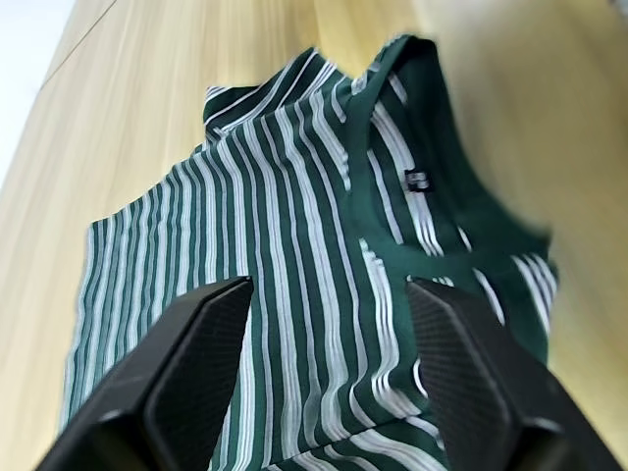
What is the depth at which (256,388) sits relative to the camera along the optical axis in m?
0.19

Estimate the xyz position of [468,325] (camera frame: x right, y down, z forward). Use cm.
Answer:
(3.2, 1.5, 6.4)

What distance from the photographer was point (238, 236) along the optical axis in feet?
0.81

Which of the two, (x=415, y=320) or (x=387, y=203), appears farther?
(x=387, y=203)

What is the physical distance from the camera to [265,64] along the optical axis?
30.5 centimetres

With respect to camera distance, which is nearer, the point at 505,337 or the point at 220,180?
the point at 505,337

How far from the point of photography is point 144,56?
0.48m

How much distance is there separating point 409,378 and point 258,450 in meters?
0.11

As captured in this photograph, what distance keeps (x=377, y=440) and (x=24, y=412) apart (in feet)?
1.42

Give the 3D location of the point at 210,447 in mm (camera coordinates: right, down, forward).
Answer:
(-25, 45, 70)

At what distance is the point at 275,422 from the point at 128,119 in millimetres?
482

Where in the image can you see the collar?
(432, 197)

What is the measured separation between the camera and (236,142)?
10.35 inches

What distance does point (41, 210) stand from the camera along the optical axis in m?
0.51

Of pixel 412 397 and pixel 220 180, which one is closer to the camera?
pixel 412 397

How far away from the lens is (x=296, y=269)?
0.21 m

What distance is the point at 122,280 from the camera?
0.32m
